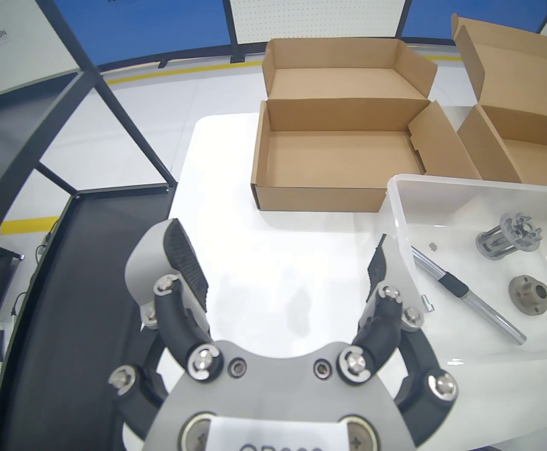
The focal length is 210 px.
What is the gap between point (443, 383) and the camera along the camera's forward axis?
6.3cm

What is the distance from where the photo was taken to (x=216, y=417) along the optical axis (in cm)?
5.2

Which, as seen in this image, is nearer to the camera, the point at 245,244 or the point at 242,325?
the point at 242,325

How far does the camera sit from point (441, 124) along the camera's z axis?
1.101 feet

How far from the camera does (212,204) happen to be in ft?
1.17

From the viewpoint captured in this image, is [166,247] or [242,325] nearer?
[166,247]

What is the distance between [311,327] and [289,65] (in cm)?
57.1

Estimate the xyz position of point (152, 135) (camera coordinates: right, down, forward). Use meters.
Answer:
(-0.909, -0.687, 1.491)

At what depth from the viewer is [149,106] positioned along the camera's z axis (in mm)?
1657

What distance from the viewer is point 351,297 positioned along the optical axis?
27.4 cm

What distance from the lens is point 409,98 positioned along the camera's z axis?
1.188 ft

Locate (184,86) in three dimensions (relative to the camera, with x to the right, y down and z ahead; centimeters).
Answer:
(-78.1, -122.9, 173.7)

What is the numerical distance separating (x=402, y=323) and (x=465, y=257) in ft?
1.03

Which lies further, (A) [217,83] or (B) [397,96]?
(A) [217,83]

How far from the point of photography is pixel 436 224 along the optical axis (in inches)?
12.43

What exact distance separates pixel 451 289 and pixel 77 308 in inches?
29.62

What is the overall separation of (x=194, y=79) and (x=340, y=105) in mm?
1955
